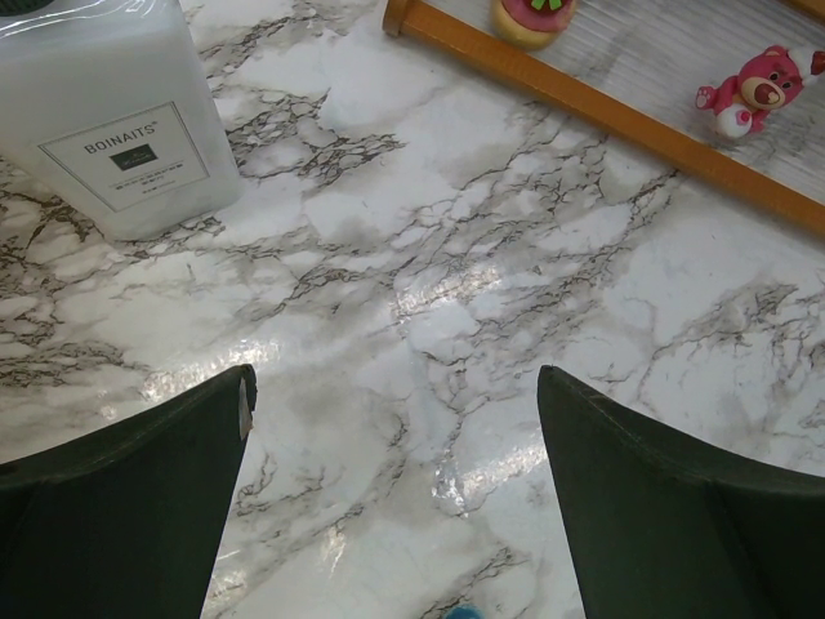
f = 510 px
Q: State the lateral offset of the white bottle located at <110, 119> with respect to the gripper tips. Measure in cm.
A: 10.0 cm to the left
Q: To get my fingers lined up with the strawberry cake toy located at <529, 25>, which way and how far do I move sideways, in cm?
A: 7.6 cm to the right
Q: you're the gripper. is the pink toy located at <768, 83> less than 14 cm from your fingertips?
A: no
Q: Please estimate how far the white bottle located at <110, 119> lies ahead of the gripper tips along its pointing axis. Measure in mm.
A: about 82 mm
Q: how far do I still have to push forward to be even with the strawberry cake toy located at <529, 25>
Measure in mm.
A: about 254 mm
